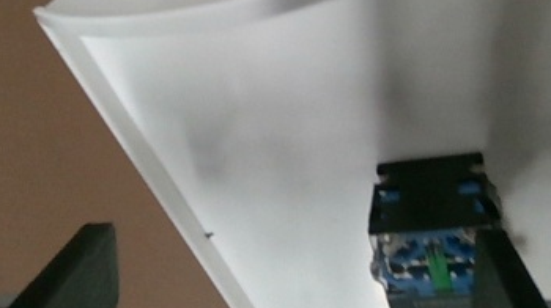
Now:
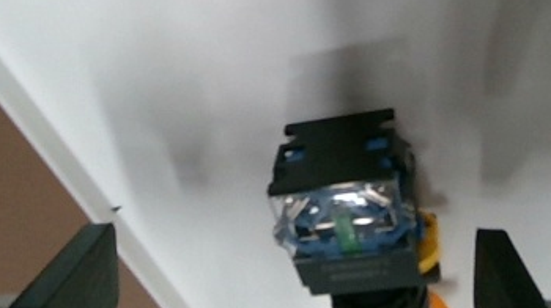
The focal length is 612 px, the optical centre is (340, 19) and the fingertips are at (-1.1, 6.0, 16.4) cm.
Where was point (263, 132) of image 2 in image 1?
[355, 170]
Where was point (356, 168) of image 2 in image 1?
[452, 213]
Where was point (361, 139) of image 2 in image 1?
[453, 182]
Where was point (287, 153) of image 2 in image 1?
[381, 192]
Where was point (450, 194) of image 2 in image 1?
[530, 229]
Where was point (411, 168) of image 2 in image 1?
[499, 210]
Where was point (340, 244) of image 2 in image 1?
[434, 282]
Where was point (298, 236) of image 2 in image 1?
[392, 272]
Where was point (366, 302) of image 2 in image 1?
out of view
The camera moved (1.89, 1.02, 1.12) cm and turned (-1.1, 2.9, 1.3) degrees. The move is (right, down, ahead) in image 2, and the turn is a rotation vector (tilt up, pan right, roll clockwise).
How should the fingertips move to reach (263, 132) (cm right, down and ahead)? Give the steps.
Same point in image 1: (355, 170)
Lens distortion: small
Corrected for the turn = (355, 170) rotated by (1.1, -2.9, -1.3) degrees = (327, 158)
Shift in x = 327 - 263 = 64 px
Pixels from centre = 327 - 340 = -13 px
Depth = (focal length · move right - pixels from centre · move ahead) / shift = (612 · 1.89 - (-13) · 1.12) / 64 = (1156.68 - (-14.56)) / 64 = 1171.24 / 64 = 18.3 cm
Right of the camera = (x - centre x) · depth / focal length = (263 - 340) · 18.3 / 612 = -2.3 cm
Down from the camera = (y - centre y) · depth / focal length = (132 - 19) · 18.3 / 612 = 3.4 cm
From the fingertips = (right, down, depth) - fingertips = (-2.3, 3.4, 18.3) - (-1.1, 6.0, 16.4) = (-1.2, -2.6, 1.9) cm
Between the fingers? no
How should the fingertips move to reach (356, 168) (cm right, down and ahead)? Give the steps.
Same point in image 1: (452, 213)
Lens distortion: small
Corrected for the turn = (452, 213) rotated by (1.1, -2.9, -1.3) degrees = (424, 196)
Shift in x = 424 - 356 = 68 px
Pixels from centre = 424 - 340 = 84 px
Depth = (focal length · move right - pixels from centre · move ahead) / shift = (612 · 1.89 - 84 · 1.12) / 68 = (1156.68 - 94.08) / 68 = 1062.6 / 68 = 15.6 cm
Right of the camera = (x - centre x) · depth / focal length = (356 - 340) · 15.6 / 612 = 0.4 cm
Down from the camera = (y - centre y) · depth / focal length = (168 - 19) · 15.6 / 612 = 3.8 cm
From the fingertips = (right, down, depth) - fingertips = (0.4, 3.8, 15.6) - (-1.1, 6.0, 16.4) = (1.5, -2.2, -0.8) cm
Between the fingers? no
